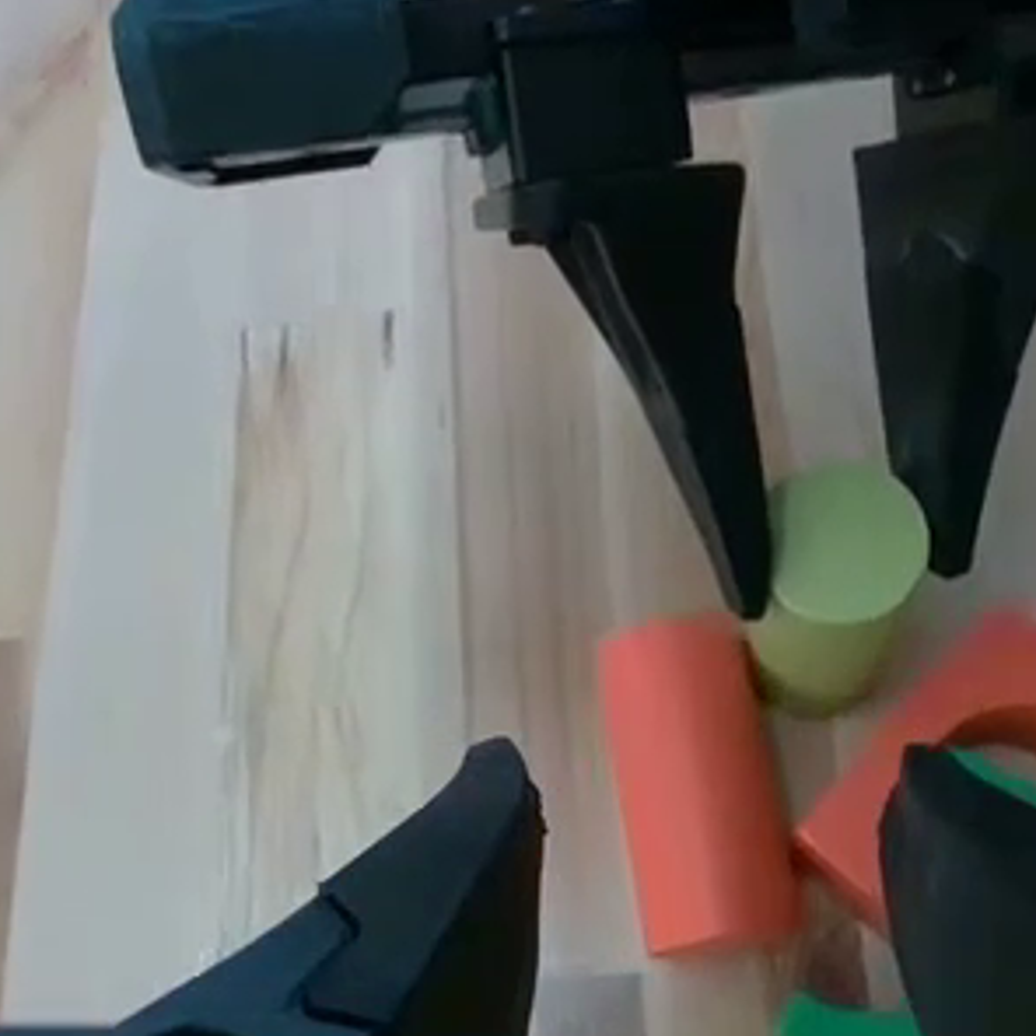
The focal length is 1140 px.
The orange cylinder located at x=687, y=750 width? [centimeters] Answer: 3.0
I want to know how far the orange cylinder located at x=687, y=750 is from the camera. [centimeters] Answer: 21.0
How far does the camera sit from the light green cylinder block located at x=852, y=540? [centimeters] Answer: 18.8
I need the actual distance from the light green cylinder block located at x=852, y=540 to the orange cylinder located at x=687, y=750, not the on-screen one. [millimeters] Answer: 50
